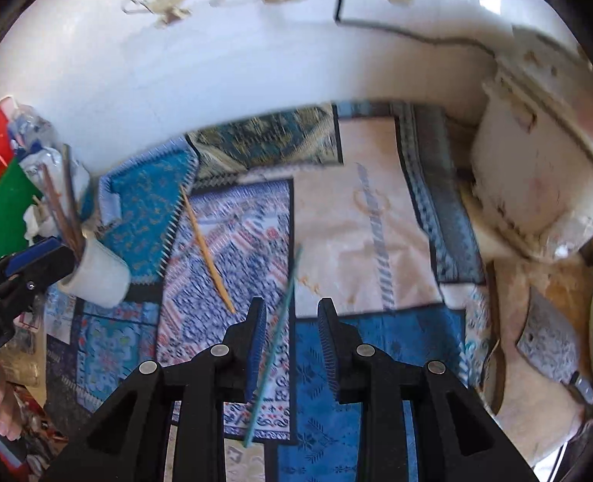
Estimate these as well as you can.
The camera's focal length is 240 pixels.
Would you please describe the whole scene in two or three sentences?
A patchwork cloth in blues, pale pink and various patterns is spread over a surface, with an orange-tan stick and a teal stick lying on it. A white container holding brown sticks stands on the left, while a worn whitish pot and a grey metal blade-like utensil are on the right. Black gripper fingers reach in from the bottom of the view.

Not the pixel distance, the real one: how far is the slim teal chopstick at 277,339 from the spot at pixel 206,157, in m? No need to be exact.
0.32

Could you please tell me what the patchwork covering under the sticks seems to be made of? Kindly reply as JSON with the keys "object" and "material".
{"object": "patchwork covering", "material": "fabric"}

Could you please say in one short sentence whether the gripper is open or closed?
The gripper is open.

